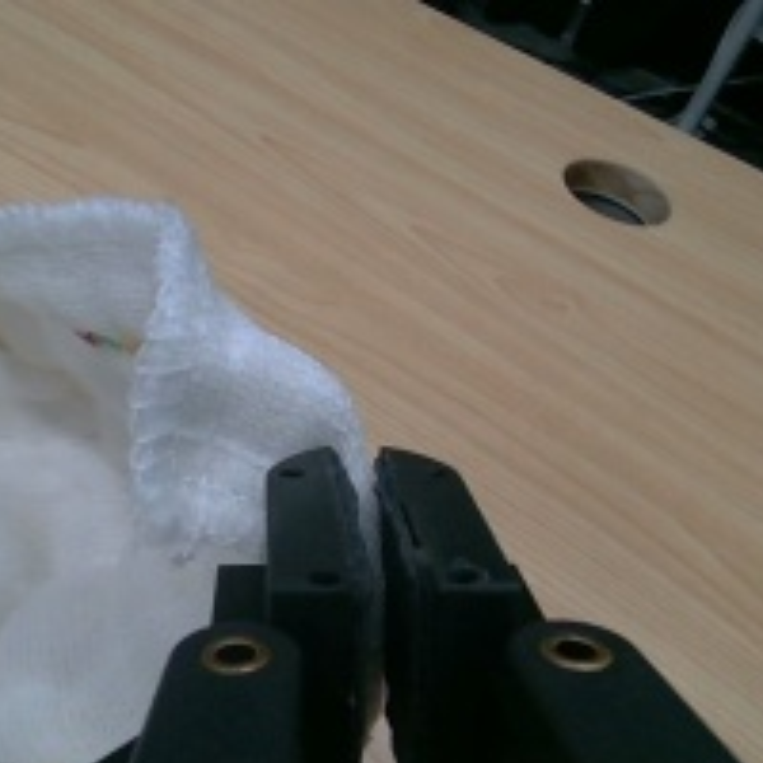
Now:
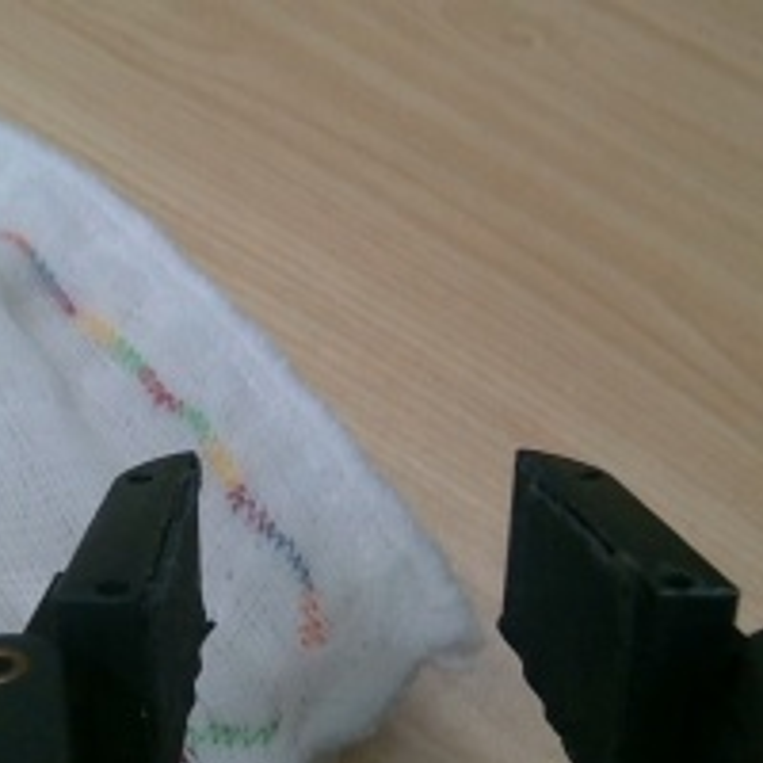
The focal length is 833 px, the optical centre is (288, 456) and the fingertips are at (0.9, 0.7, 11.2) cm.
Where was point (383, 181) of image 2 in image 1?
[457, 416]
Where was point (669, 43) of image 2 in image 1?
[674, 314]
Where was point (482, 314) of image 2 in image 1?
[539, 529]
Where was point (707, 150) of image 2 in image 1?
[709, 403]
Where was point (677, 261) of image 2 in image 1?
[690, 492]
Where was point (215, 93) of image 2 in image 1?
[325, 338]
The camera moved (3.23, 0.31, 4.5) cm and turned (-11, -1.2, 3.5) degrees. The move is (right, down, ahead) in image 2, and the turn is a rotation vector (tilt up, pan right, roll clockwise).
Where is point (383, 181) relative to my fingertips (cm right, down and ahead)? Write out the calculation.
In image 1: (457, 416)
Lens distortion: small
With the camera's turn undone = (457, 416) rotated by (11, 1.2, -3.5) degrees = (473, 240)
Shift in x = 473 - 383 = 90 px
Pixels from centre = 473 - 288 = 185 px
Depth = (focal length × move right - pixels from centre × move ahead) / shift = (833 × 3.23 - 185 × 4.5) / 90 = (2690.59 - 832.5) / 90 = 1858.09 / 90 = 20.6 cm
Right of the camera = (x - centre x) × depth / focal length = (383 - 288) × 20.6 / 833 = 2.3 cm
Down from the camera = (y - centre y) × depth / focal length = (181 - 456) × 20.6 / 833 = -6.8 cm
Offset = (right, down, depth) - fingertips = (2.3, -6.8, 20.6) - (0.9, 0.7, 11.2) = (1.4, -7.5, 9.4) cm
Between the fingers? no
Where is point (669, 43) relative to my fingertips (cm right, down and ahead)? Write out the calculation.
In image 1: (674, 314)
Lens distortion: small
With the camera's turn undone = (674, 314) rotated by (11, 1.2, -3.5) degrees = (703, 113)
Shift in y = 113 - 43 = 70 px
Pixels from centre = 113 - 456 = -343 px
Depth = (focal length × move down - pixels from centre × move ahead) / shift = (833 × 0.31 - (-343) × 4.5) / 70 = (258.23 - (-1543.5)) / 70 = 1801.73 / 70 = 25.7 cm
Right of the camera ≈ 11.9 cm
Down from the camera ≈ -12.9 cm
Offset = (right, down, depth) - fingertips = (11.9, -12.9, 25.7) - (0.9, 0.7, 11.2) = (11.0, -13.6, 14.5) cm
Between the fingers? no
